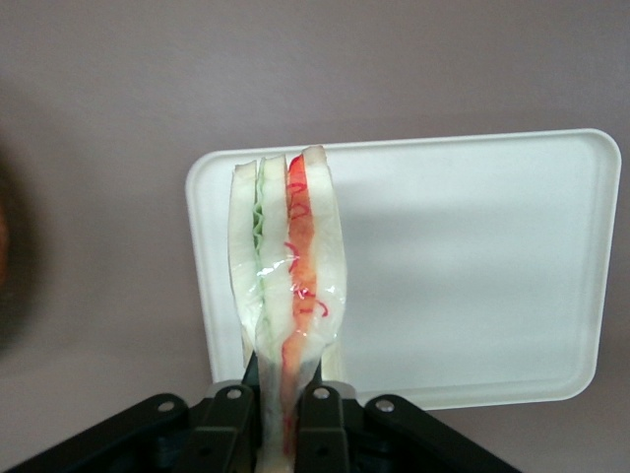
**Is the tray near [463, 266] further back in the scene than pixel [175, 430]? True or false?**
true

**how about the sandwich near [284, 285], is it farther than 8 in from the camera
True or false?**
false

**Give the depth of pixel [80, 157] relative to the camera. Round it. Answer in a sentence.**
The depth is 13 in.

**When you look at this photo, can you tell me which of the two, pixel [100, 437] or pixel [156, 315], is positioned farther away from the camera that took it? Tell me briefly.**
Pixel [156, 315], I'd say.

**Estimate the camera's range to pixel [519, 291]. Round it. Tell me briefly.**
Depth: 14 in.

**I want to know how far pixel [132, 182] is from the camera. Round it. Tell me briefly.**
Around 13 in.

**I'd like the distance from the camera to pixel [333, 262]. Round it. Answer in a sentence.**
I'd estimate 6 in.

